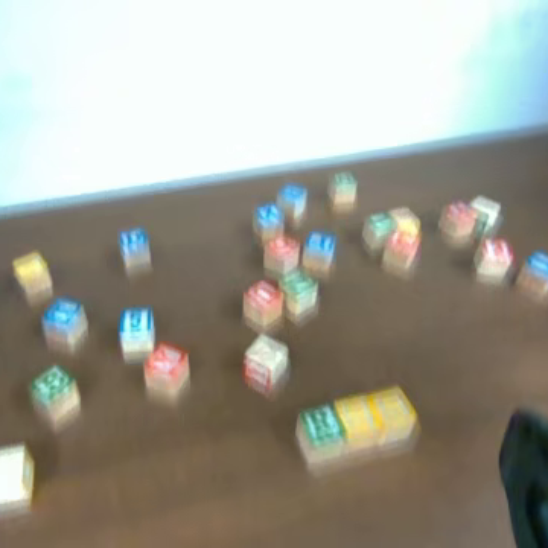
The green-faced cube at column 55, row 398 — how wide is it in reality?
4.9 cm.
